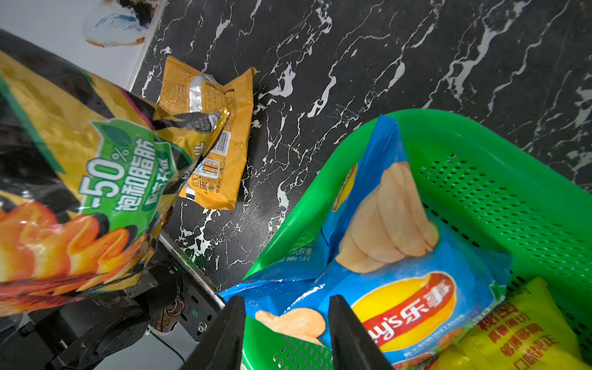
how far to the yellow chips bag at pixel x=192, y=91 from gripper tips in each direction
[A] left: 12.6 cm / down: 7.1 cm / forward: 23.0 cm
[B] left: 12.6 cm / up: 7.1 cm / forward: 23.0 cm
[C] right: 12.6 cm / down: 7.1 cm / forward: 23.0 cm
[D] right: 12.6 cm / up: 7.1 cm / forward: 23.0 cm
B
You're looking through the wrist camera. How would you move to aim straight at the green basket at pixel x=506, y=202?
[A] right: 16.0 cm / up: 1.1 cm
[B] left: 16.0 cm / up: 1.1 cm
A
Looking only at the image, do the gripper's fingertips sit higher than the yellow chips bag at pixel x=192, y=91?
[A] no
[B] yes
A
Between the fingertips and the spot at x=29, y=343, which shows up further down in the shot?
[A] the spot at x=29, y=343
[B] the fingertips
A
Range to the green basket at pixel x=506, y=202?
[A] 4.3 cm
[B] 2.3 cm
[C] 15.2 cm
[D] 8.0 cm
C
